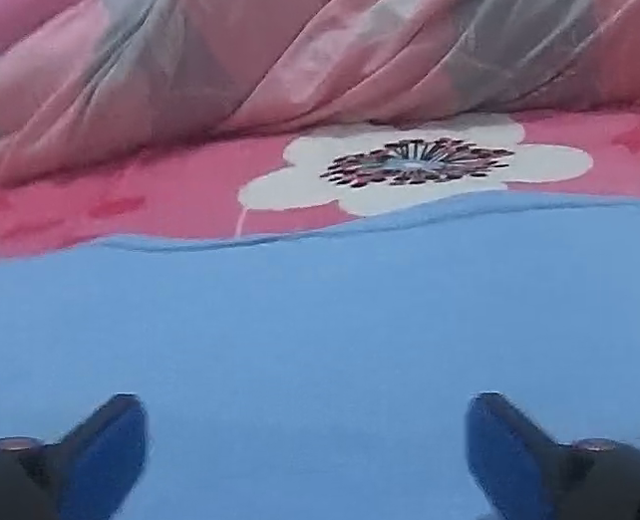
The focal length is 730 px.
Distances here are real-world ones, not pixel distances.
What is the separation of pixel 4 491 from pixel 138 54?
1.914ft

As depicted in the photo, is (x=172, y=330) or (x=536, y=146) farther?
(x=536, y=146)

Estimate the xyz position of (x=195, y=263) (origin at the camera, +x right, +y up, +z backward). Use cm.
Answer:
(-6.1, -0.2, -36.5)

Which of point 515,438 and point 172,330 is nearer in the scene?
point 515,438

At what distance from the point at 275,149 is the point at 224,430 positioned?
0.418m

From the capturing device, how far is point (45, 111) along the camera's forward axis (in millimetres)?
628

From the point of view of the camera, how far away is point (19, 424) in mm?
241

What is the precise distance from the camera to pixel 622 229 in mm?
312

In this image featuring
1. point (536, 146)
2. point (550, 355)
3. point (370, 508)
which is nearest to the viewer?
point (370, 508)

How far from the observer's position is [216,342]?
28.2 centimetres

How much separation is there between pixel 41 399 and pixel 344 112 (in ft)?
1.414

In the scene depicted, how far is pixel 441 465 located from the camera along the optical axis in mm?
194

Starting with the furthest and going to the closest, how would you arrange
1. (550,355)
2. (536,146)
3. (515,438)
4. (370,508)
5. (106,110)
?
(106,110) → (536,146) → (550,355) → (370,508) → (515,438)

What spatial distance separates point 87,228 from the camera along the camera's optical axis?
1.649 ft

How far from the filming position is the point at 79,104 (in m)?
0.625

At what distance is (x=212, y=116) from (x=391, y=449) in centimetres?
50.6

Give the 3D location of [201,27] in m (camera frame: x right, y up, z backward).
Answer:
(-0.103, 0.202, -0.620)

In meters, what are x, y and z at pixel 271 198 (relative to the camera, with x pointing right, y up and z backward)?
(-0.033, 0.042, -0.504)

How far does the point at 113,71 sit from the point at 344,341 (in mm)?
444

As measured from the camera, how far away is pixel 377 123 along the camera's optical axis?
2.078 feet

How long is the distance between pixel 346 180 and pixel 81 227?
0.619 ft

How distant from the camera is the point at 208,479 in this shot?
204mm

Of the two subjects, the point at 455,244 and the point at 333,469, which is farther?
the point at 455,244
